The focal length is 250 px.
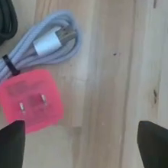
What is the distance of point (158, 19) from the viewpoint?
0.675ft

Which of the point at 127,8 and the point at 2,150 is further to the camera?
the point at 127,8

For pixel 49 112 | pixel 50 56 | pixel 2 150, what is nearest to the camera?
pixel 2 150

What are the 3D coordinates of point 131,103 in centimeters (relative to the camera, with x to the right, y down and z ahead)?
(3.6, 1.5, 20.0)

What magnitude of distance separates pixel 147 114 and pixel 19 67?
0.355 feet

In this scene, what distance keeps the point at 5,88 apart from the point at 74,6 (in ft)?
0.28

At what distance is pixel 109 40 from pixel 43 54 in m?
0.06

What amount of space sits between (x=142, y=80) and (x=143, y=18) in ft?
0.16

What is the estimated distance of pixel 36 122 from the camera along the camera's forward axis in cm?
14.2

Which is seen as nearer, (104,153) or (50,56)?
(50,56)

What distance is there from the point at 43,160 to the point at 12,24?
10.0cm

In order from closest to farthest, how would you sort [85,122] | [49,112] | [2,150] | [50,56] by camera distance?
[2,150] < [49,112] < [50,56] < [85,122]

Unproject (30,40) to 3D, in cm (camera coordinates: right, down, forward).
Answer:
(-3.4, -2.8, 15.7)

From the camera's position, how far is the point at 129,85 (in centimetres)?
20.0

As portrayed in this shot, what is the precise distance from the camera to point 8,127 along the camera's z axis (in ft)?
0.31

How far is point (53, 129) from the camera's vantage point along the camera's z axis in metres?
0.18

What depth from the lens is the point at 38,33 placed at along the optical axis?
0.16m

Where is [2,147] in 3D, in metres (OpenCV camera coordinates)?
(-0.025, 0.020, 0.074)

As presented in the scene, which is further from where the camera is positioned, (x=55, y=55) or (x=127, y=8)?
(x=127, y=8)

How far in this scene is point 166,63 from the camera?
20.8 cm

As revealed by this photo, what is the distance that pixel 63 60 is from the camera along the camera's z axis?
179 millimetres

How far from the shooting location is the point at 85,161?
0.625 ft

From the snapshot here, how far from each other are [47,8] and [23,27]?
23 mm
